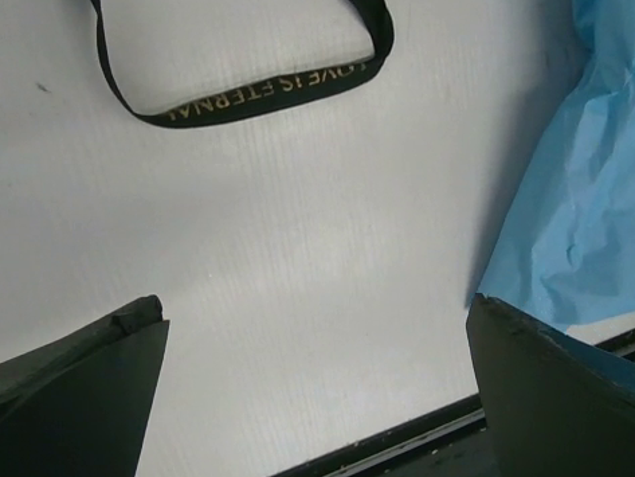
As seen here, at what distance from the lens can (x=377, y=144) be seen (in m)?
0.32

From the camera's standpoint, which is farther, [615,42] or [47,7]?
[615,42]

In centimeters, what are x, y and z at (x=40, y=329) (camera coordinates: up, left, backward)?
(-5.0, 15.0, -28.5)

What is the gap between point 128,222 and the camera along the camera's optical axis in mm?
286

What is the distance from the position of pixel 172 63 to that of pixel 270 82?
5.2 centimetres

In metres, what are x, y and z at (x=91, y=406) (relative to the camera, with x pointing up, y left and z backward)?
(-0.032, 0.044, -0.101)

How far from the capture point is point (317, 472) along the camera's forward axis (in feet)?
1.22

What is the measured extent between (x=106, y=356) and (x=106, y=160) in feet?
0.62

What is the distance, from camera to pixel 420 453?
39.8 cm

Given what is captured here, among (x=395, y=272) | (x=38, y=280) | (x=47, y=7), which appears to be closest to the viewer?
(x=47, y=7)

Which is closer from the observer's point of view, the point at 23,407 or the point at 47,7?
the point at 23,407

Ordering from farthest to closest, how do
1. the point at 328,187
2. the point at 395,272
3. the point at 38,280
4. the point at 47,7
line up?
the point at 395,272 → the point at 328,187 → the point at 38,280 → the point at 47,7

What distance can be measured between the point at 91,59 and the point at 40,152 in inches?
2.07

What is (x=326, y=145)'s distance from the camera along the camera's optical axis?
0.31 metres

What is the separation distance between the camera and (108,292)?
0.958ft

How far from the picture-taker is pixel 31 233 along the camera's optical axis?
0.891ft

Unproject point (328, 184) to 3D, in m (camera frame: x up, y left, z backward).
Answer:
(0.032, -0.007, -0.318)

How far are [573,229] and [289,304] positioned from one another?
0.19m

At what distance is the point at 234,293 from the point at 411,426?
0.18 m

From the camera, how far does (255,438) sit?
1.141ft

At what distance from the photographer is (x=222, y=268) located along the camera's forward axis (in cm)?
31.0

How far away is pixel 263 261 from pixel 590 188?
209mm

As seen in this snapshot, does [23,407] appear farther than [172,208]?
No
